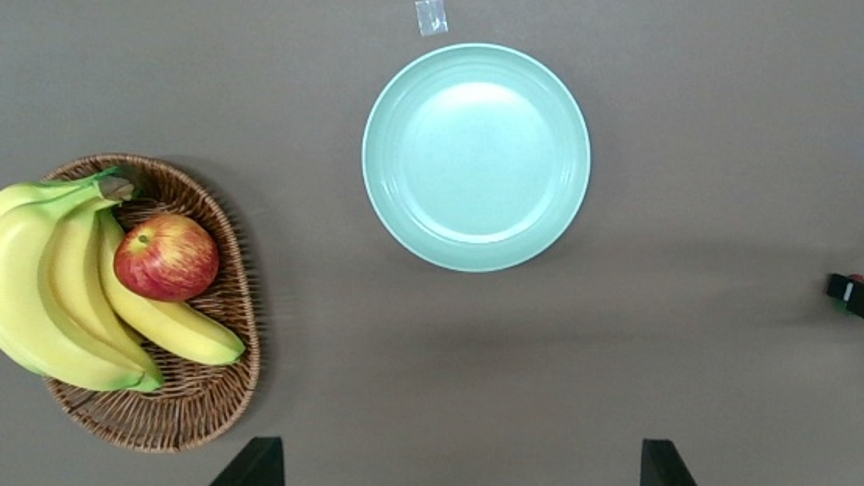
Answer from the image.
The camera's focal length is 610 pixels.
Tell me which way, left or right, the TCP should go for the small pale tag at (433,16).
left
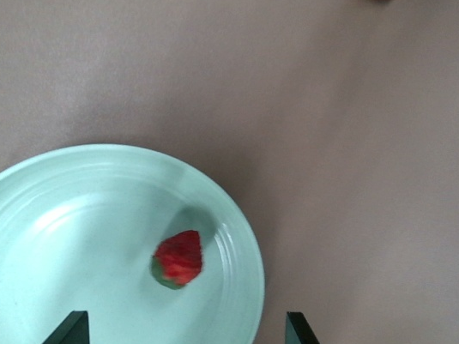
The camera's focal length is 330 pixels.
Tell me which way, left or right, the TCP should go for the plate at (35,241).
left
